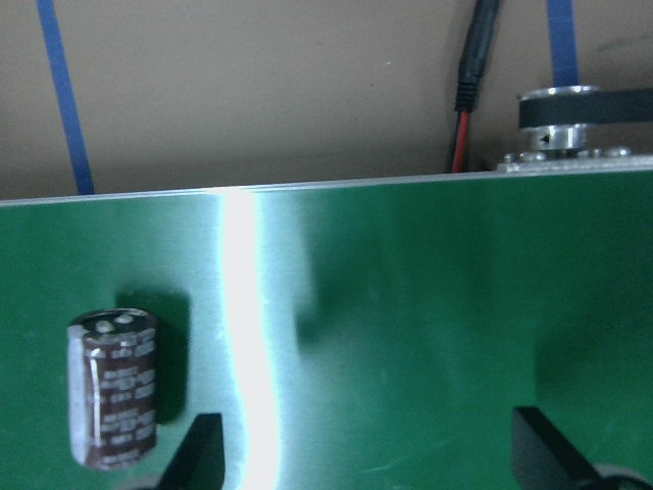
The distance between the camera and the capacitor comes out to 17 centimeters.
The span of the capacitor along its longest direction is 6 centimeters.
